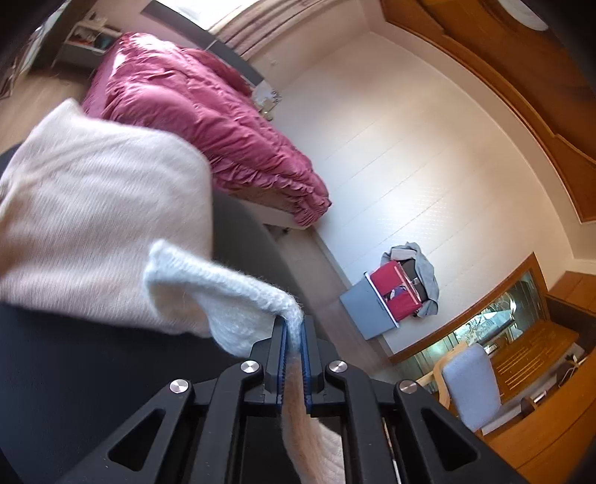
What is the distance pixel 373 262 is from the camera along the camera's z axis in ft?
7.745

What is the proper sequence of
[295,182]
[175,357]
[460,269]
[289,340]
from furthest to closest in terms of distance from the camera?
[460,269], [295,182], [175,357], [289,340]

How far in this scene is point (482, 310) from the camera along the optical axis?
1777 mm

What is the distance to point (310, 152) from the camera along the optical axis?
262.3 centimetres

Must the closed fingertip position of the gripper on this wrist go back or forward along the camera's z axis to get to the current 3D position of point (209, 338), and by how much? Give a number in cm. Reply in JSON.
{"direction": "forward", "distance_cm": 8.6}

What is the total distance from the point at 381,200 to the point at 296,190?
1417mm

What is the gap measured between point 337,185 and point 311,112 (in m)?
1.143

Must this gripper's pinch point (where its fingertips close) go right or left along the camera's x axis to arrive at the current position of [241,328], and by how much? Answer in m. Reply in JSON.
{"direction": "left", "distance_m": 0.029}

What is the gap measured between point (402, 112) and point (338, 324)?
2.476m

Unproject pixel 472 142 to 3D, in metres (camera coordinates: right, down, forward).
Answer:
(2.032, -1.338, 1.720)

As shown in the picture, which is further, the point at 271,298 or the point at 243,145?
the point at 243,145

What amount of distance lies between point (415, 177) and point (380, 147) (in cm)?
53.0

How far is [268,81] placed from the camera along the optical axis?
2.427 meters

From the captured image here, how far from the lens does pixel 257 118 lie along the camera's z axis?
1208 mm

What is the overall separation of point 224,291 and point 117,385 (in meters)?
0.126

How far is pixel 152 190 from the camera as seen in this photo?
169 mm

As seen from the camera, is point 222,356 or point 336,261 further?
point 336,261

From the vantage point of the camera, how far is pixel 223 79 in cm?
161.2

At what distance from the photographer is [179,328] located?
0.584 ft

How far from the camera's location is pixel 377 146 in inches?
88.76

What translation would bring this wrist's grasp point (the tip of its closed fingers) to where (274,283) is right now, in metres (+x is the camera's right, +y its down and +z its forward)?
(-0.031, 0.004, 0.247)

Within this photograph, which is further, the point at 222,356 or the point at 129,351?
the point at 222,356

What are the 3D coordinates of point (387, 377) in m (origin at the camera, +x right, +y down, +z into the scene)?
(0.937, 1.178, 1.921)

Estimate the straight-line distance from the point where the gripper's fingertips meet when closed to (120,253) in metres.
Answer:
0.139

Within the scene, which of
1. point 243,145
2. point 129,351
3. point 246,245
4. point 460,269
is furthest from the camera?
point 460,269

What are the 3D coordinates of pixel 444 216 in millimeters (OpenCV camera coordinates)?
(1582, -459, 1982)

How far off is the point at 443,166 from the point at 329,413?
269.3 centimetres
